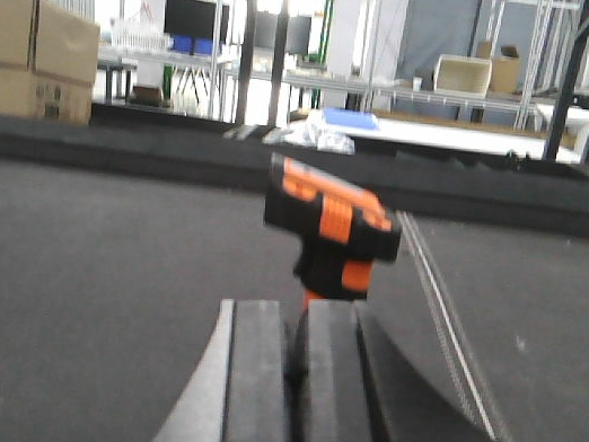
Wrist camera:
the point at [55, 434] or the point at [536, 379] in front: the point at [55, 434]
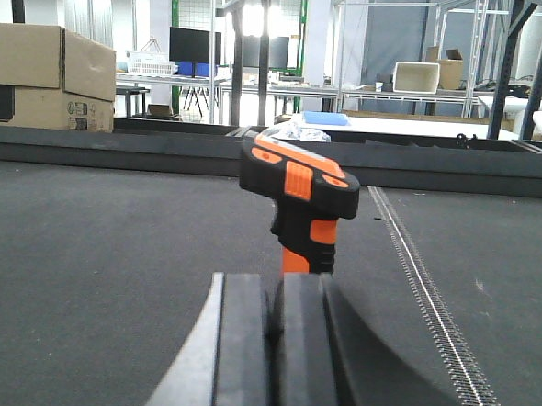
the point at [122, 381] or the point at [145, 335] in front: the point at [122, 381]
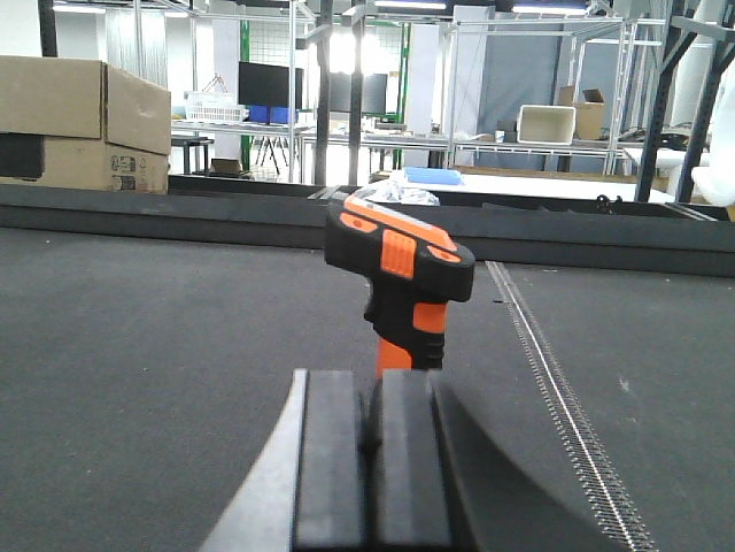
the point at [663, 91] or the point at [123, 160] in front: the point at [123, 160]
